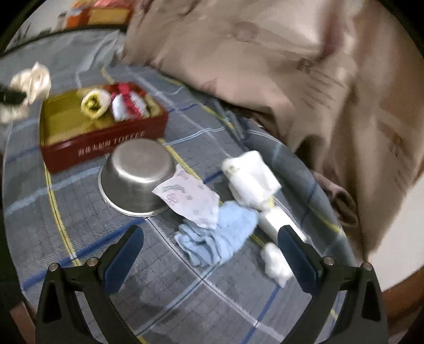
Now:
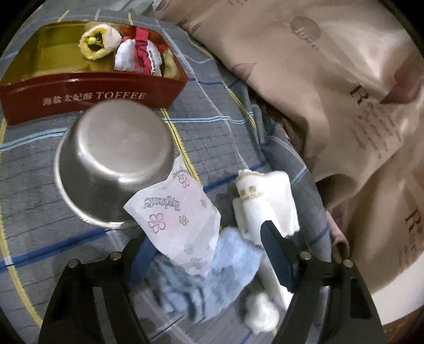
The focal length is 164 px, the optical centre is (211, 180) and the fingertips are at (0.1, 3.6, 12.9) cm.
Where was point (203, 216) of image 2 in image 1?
[203, 194]
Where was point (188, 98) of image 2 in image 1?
[174, 124]
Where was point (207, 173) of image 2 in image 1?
[203, 171]
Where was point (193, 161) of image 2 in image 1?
[190, 166]
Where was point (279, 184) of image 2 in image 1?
[252, 158]
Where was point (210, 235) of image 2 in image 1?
[211, 205]
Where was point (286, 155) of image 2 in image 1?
[262, 140]
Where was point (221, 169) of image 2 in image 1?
[213, 166]
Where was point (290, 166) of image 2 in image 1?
[268, 147]
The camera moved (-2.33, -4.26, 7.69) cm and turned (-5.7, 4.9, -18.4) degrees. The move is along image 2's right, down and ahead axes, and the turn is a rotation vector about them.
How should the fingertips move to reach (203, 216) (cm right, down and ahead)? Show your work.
In image 1: (203, 194)
Lens distortion: small
Without the rotation = (203, 194) rotated by (5.7, -4.9, 18.4) degrees = (188, 172)
Disparity in y = 172 − 216 = -44 px
Pixels from centre = 172 − 180 = -8 px
Depth = (focal length × move down − pixels from centre × move ahead) / disparity = (164 × (-4.26) − (-8) × 7.69) / (-44) = (-698.64 − (-61.52)) / (-44) = -637.12 / (-44) = 14.5 cm
Right of the camera = (x − centre x) × depth / focal length = (203 − 211) × 14.5 / 164 = -0.7 cm
Down from the camera = (y − centre y) × depth / focal length = (216 − 180) × 14.5 / 164 = 3.2 cm
Offset = (right, down, depth) − fingertips = (-0.7, 3.2, 14.5) − (0.1, 3.6, 12.9) = (-0.8, -0.4, 1.6) cm
Between the fingers? no
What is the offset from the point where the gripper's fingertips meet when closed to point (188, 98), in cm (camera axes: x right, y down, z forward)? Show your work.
In image 1: (174, 124)
Lens distortion: too large to triangulate
Estimated depth ≈ 25.1 cm
Right of the camera ≈ -3.8 cm
Down from the camera ≈ -13.9 cm
Offset = (right, down, depth) − fingertips = (-3.8, -13.9, 25.1) − (0.1, 3.6, 12.9) = (-3.9, -17.5, 12.2) cm
Between the fingers? no
